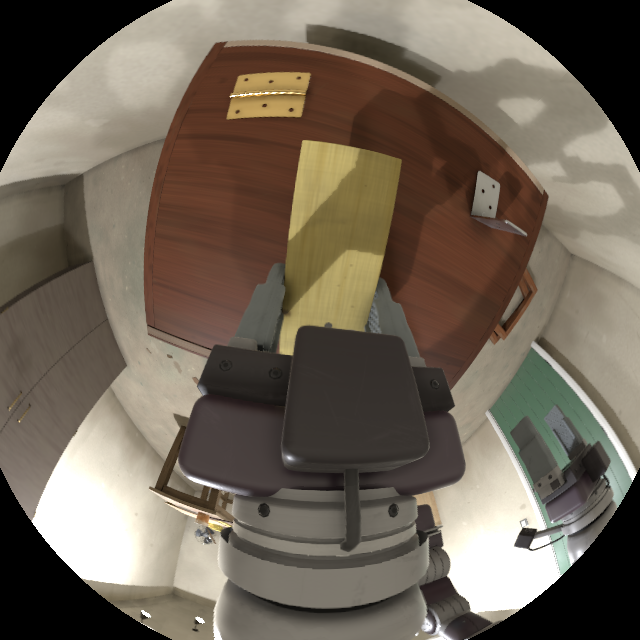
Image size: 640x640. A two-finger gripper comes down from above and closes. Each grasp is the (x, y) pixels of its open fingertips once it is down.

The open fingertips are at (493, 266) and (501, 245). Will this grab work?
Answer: No

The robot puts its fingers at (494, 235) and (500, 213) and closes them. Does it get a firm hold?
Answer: Yes

